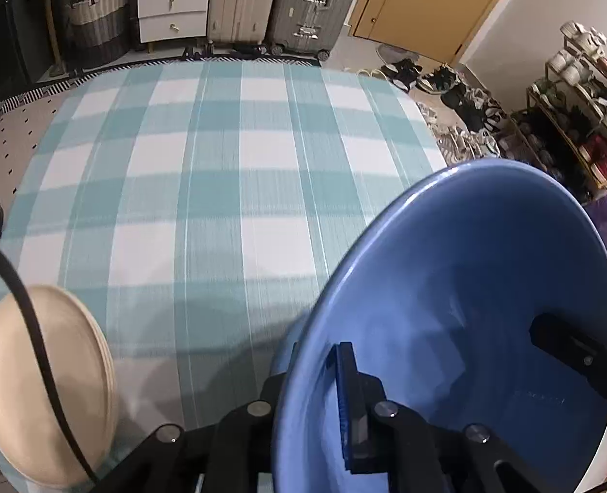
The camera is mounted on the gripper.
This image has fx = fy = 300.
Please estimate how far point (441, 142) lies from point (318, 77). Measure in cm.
Roughly 84.9 centimetres.
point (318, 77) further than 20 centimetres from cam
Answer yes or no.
Yes.
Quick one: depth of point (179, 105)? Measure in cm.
Roughly 38.9 centimetres.
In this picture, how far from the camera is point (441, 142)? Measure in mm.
Roughly 1118 millimetres.
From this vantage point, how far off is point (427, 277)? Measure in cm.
Roughly 13.4 centimetres.
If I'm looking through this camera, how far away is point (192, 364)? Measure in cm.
Roughly 24.4 centimetres.
